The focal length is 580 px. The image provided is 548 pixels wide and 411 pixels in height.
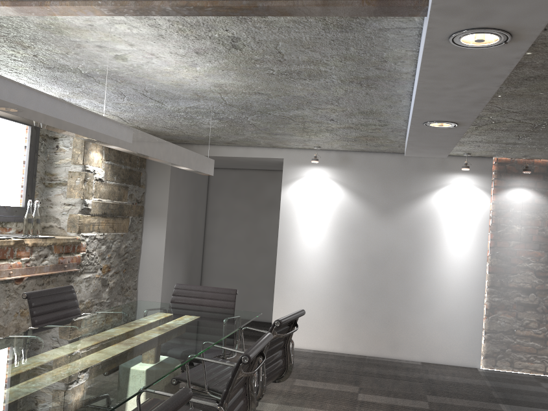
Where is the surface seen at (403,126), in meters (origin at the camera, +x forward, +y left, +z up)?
(4.46, -1.00, 0.62)

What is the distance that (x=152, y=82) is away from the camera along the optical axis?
11.8ft

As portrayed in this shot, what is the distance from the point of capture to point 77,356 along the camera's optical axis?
95.8 inches

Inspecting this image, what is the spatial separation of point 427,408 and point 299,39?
3.09 metres

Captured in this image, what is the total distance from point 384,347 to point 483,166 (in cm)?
213

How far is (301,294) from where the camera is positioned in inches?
243

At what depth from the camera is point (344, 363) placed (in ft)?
18.4

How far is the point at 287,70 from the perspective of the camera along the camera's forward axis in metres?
3.09

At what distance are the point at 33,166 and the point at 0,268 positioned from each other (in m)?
1.23

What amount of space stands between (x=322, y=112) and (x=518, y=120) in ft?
4.44

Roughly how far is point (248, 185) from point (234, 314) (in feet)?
13.4

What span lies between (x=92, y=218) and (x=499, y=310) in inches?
150

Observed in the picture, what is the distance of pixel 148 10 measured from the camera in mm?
2073

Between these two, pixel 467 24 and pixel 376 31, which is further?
pixel 376 31

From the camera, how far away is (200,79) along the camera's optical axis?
343 centimetres

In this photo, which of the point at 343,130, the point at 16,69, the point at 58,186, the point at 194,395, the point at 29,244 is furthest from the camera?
the point at 58,186

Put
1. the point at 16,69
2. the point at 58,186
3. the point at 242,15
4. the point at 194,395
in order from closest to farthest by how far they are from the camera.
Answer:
the point at 242,15 → the point at 16,69 → the point at 194,395 → the point at 58,186

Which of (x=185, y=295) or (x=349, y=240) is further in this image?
(x=349, y=240)

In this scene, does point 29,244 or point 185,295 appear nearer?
point 185,295

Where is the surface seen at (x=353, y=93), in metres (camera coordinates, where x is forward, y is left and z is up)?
(3.51, -0.49, 0.68)

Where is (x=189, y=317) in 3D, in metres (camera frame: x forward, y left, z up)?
(3.54, 0.52, -0.69)

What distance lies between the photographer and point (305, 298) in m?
6.17

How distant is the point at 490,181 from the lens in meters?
5.84
